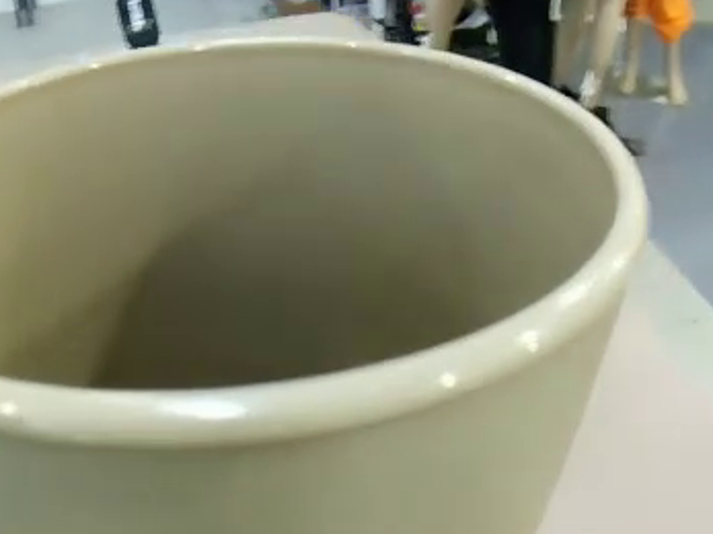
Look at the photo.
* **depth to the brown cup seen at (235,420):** 0.05 m
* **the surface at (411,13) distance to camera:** 2.97 m
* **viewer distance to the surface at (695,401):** 0.47 m
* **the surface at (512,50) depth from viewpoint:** 1.99 m
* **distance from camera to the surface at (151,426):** 0.05 m
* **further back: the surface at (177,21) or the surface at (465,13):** the surface at (177,21)
